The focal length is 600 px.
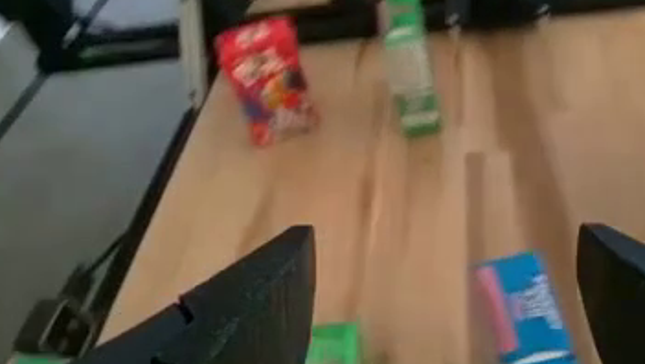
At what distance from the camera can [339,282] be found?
0.52m

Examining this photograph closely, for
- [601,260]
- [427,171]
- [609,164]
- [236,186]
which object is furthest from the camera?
[236,186]

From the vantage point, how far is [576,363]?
0.29 metres

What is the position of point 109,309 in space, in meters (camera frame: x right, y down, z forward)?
(-0.187, 0.113, 0.565)

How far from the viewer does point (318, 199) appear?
1.936ft

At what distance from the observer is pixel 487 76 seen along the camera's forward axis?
2.135 ft

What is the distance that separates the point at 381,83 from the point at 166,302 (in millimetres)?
333

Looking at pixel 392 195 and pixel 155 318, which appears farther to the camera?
pixel 392 195

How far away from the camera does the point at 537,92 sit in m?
0.61

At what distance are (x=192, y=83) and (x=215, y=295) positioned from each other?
710 millimetres

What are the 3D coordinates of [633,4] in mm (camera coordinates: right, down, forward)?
(377, -215, 669)

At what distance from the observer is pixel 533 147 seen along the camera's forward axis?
0.56 meters

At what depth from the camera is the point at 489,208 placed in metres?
0.53

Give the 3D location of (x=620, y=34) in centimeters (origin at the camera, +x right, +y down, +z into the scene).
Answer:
(34.4, -17.0, 64.0)

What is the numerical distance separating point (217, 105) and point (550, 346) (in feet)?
1.77

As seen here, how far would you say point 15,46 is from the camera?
3.17 meters

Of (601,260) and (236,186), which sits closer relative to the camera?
(601,260)

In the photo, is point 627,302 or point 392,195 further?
point 392,195

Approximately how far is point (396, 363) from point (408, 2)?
33.0 centimetres

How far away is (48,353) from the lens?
0.49 m

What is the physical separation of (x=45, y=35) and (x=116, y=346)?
2.963 ft

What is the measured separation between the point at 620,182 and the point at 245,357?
20.08 inches

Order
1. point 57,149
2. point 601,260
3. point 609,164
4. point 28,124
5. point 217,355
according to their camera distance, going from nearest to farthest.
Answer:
point 217,355, point 601,260, point 609,164, point 57,149, point 28,124
